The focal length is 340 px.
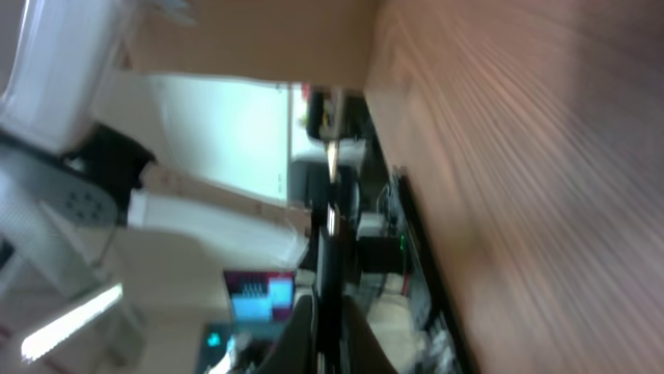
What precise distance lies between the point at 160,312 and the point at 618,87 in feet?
15.148

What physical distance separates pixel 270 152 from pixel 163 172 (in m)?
2.902

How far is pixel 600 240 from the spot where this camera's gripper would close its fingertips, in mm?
184

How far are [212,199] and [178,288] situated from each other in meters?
3.977

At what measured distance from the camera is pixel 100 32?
10.54 inches

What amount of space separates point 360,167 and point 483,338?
2.649 meters

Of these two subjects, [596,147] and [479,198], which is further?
[479,198]

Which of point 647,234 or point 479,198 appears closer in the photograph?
point 647,234

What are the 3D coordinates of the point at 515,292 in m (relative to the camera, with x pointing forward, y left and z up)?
(0.264, -0.147, -0.084)

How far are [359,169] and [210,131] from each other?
143.8 centimetres

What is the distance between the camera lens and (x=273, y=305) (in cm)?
189.9

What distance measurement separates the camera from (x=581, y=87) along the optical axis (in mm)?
206

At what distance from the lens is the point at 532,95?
249 mm

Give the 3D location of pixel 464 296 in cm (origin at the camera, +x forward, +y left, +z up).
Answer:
(34.2, -13.8, -11.3)

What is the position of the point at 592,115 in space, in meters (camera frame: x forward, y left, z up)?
(0.198, -0.157, 0.042)

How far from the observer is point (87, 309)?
10.739ft

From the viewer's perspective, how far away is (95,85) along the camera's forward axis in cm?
29.7

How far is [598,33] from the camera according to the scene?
0.641 feet

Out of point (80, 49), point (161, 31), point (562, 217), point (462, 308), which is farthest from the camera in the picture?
point (161, 31)

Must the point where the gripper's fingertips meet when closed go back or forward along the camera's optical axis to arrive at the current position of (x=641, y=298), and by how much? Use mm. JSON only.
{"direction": "forward", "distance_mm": 73}

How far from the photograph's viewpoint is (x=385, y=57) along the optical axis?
0.655 meters

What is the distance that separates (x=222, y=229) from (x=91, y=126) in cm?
16.6

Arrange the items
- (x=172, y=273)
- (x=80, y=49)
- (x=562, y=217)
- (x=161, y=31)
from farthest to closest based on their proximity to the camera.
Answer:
(x=172, y=273), (x=161, y=31), (x=80, y=49), (x=562, y=217)

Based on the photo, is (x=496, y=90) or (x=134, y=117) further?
(x=134, y=117)

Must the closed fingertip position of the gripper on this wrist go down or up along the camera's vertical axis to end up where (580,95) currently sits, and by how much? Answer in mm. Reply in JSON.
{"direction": "up", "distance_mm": 91}

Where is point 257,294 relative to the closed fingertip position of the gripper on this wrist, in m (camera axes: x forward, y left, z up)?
(1.744, 0.388, -0.557)

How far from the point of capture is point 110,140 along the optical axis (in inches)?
14.04
